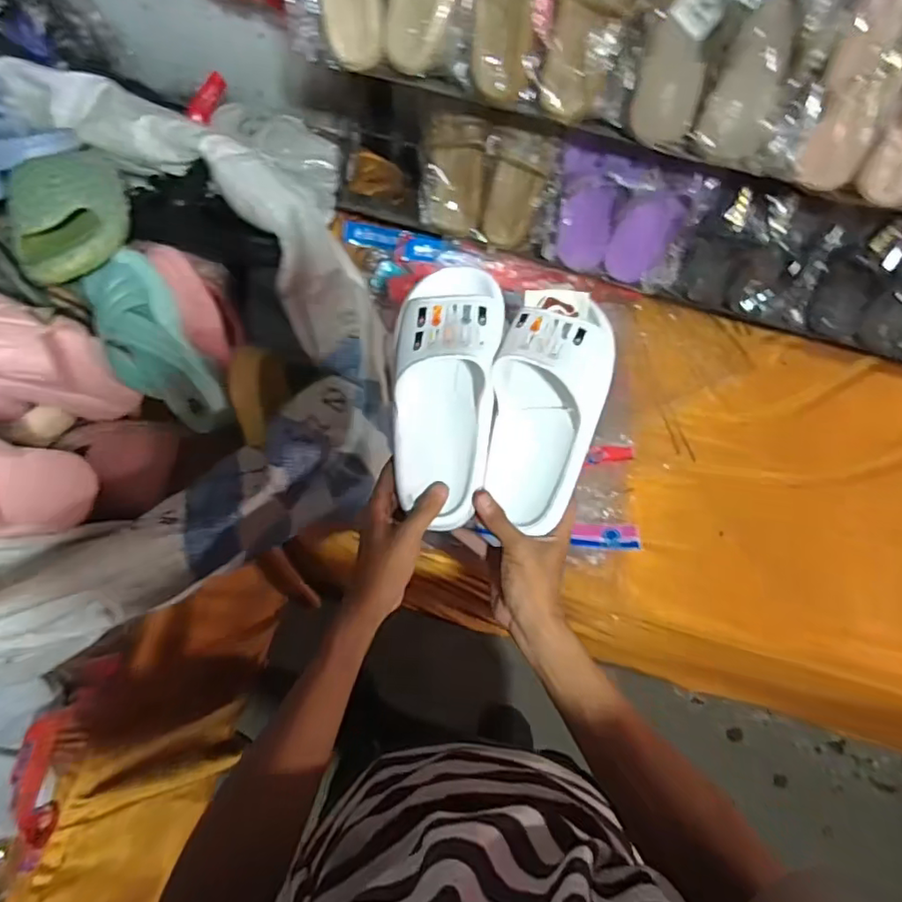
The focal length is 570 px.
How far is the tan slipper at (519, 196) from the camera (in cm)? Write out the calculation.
Edge pixels: (530, 131), (497, 248)
Real span parallel to the image plane ≈ 18.1 cm
Span in the image = √((530 − 497)² + (248 − 131)²) = 122 px
Distance from the camera = focal length × real span ÷ span in the image = 570 × 18.1 ÷ 122 = 84.6 cm
